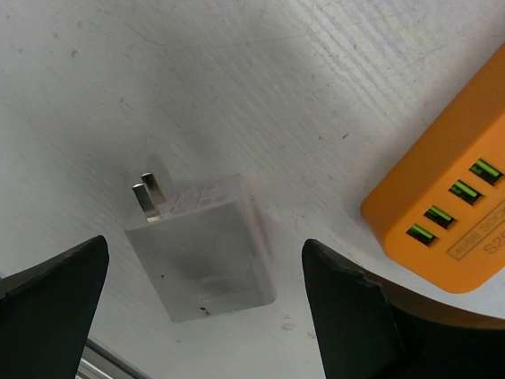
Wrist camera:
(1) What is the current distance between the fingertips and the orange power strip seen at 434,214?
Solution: About 9.3 cm
